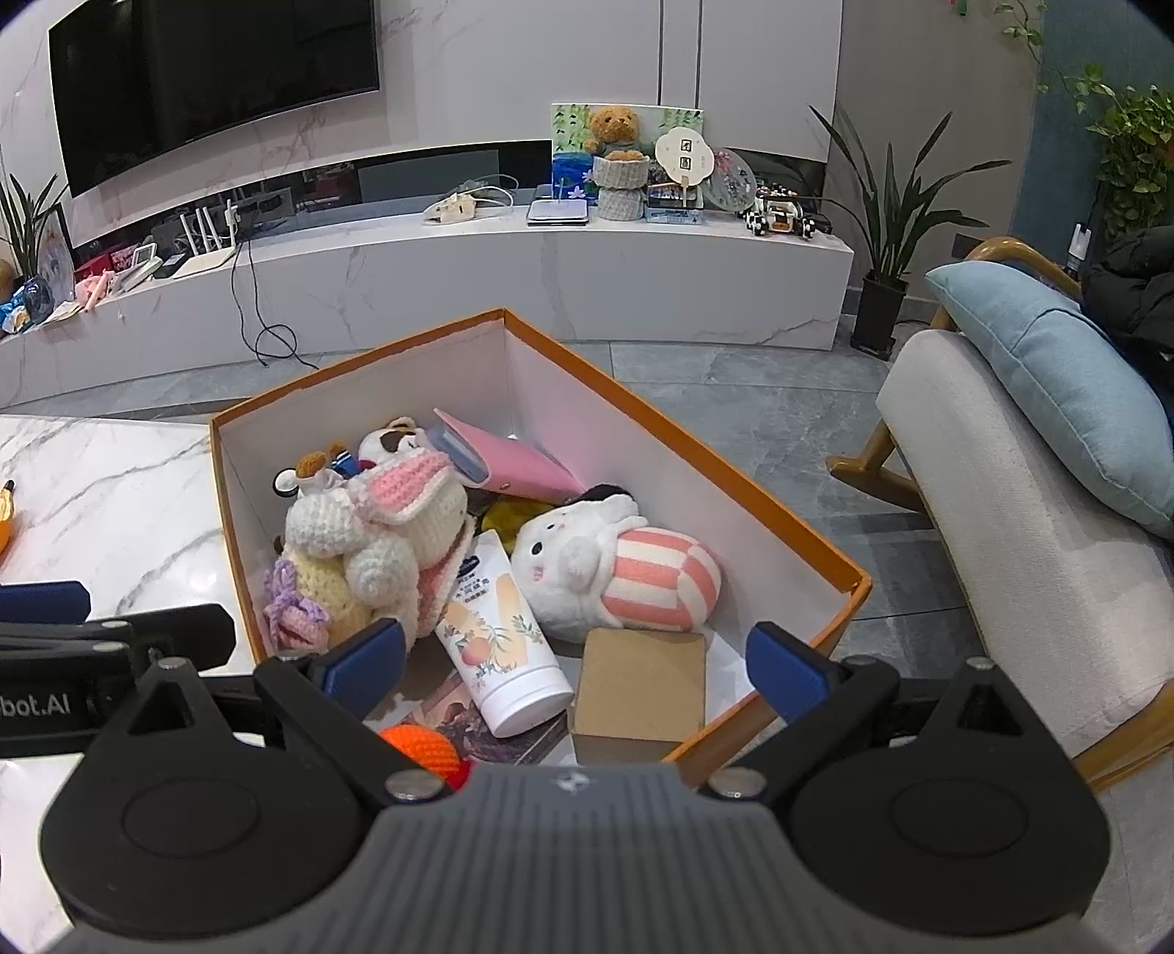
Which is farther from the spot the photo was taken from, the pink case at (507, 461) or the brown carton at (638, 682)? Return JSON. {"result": "pink case"}
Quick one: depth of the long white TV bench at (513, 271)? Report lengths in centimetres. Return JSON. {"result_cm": 125.8}
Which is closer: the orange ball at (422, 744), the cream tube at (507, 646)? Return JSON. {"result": "orange ball"}
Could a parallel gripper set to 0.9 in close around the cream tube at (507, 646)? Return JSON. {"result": false}
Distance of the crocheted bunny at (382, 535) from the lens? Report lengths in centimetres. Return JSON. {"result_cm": 23.4}
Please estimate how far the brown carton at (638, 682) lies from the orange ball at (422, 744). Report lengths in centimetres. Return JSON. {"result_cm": 9.9}
